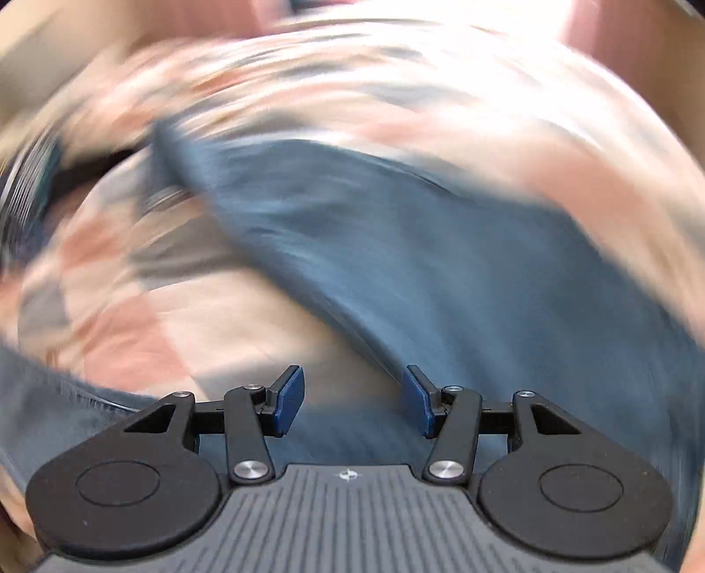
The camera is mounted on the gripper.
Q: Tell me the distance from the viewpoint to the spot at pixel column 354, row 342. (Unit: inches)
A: about 9.5 inches
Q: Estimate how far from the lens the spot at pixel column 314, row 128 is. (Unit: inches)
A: about 16.9 inches
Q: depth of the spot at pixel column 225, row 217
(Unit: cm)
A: about 33.4 centimetres
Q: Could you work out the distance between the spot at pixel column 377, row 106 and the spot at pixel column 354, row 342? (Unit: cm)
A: about 38.1 centimetres
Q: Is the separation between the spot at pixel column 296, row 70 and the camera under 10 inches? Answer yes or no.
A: no
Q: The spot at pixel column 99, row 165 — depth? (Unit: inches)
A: about 20.0 inches
